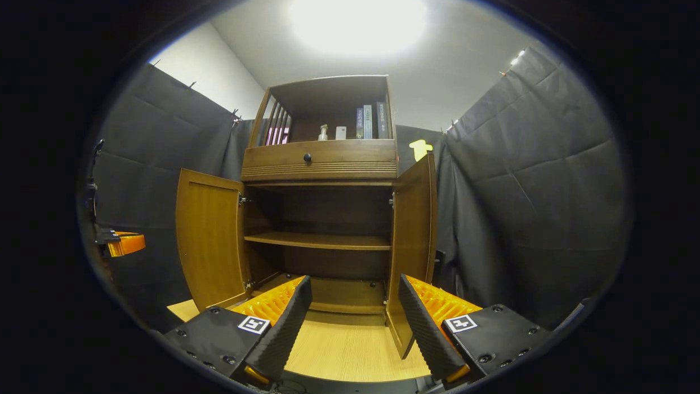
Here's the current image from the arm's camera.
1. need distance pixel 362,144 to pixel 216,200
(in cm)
Roughly 52.6 cm in a straight line.
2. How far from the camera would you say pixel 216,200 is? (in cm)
Its depth is about 47.5 cm.
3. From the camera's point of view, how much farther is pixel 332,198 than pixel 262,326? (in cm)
Pixel 332,198 is 84.1 cm farther back.
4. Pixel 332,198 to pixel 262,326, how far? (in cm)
I'd say 84.5 cm.
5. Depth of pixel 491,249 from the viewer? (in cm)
The depth is 75.7 cm.
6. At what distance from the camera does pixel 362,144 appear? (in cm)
It's 57.9 cm away.
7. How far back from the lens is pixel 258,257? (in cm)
I'd estimate 67.4 cm.
